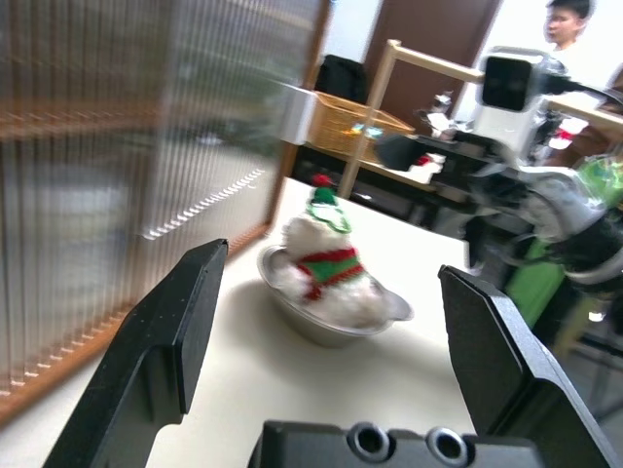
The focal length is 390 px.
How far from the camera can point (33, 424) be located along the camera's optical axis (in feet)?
0.673

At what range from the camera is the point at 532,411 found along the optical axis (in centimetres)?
7.1

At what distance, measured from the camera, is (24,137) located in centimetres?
15.9

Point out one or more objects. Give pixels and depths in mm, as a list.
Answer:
- bowl (317, 329): 323 mm
- toy (327, 267): 349 mm

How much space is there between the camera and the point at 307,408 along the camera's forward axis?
0.908ft

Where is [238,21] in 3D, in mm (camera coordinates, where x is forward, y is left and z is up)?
(268, 51, 151)

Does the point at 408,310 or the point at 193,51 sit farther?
the point at 408,310

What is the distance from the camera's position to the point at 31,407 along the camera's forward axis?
215mm

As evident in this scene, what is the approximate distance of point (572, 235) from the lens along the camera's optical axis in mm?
340

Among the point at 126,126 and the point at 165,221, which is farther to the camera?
the point at 165,221

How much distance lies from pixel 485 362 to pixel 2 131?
7.39 inches

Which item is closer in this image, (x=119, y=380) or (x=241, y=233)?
(x=119, y=380)

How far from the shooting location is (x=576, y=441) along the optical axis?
63 millimetres

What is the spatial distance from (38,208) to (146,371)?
0.497 feet

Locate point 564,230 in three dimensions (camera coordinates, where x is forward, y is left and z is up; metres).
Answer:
(0.341, -0.227, 0.005)

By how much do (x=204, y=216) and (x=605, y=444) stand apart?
30.6 centimetres

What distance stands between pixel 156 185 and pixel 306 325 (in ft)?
0.546

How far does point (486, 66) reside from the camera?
0.281 m
